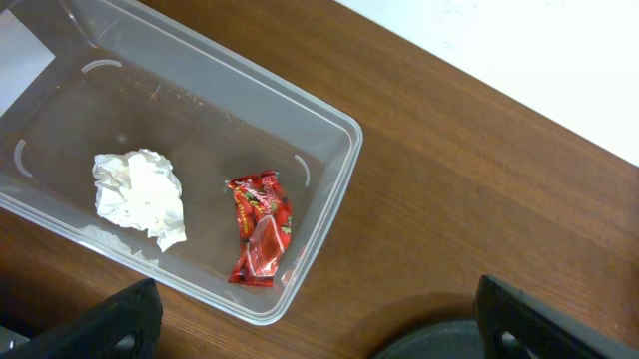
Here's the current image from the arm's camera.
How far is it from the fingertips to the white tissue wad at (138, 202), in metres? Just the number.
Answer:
0.262
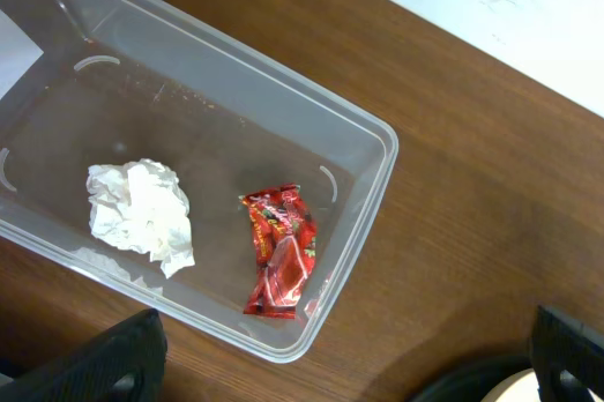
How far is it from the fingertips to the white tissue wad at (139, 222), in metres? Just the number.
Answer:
0.263
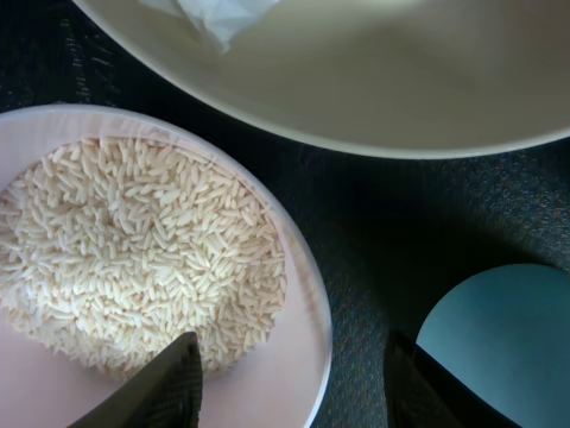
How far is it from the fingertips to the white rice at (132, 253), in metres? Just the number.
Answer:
0.063
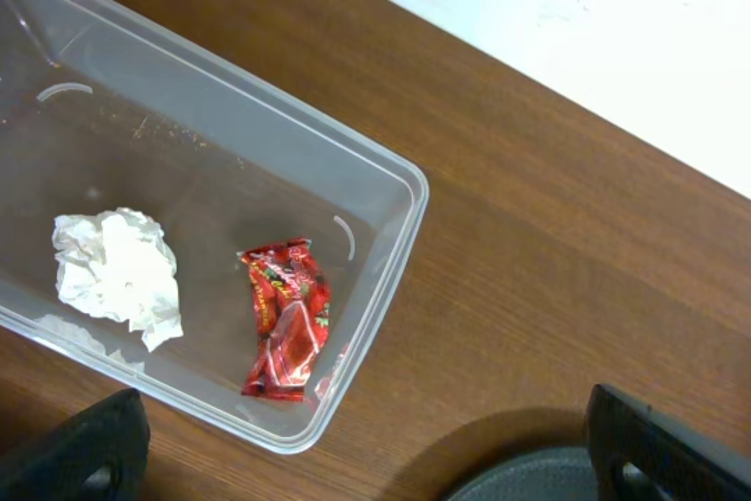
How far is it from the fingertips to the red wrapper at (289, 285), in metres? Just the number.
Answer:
0.233
